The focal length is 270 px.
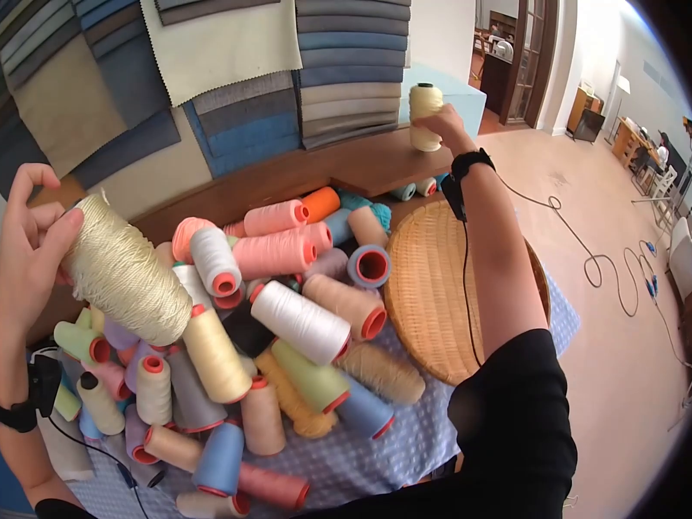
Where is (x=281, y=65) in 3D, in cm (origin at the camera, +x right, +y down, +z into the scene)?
(-9.3, -31.3, 33.6)

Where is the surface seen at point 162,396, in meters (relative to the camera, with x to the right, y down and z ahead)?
(-0.217, 0.170, 0.234)

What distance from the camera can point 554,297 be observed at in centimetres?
41.9

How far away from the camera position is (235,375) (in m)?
0.244

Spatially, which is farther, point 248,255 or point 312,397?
point 248,255

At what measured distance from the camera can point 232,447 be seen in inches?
9.49

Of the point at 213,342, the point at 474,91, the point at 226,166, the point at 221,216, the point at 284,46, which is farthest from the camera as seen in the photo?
the point at 474,91

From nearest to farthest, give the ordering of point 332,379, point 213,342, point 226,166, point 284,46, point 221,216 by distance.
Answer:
point 213,342
point 332,379
point 284,46
point 221,216
point 226,166

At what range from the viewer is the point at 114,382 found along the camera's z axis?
0.242 m

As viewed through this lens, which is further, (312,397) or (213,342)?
(312,397)

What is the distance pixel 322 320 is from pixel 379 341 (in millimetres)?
153

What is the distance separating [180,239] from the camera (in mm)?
334

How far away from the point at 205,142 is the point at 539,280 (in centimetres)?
64.4

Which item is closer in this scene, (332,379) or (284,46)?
(332,379)

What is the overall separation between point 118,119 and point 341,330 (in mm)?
438

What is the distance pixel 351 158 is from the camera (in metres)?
0.478

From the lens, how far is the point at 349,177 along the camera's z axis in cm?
45.3

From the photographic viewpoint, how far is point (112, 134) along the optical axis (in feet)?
0.854

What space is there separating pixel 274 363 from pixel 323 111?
1.488 ft

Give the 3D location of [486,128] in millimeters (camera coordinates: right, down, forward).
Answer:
(1866, -1659, 2789)

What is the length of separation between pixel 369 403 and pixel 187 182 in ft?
1.631

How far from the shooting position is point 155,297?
0.504 feet

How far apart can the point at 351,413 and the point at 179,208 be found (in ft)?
1.513
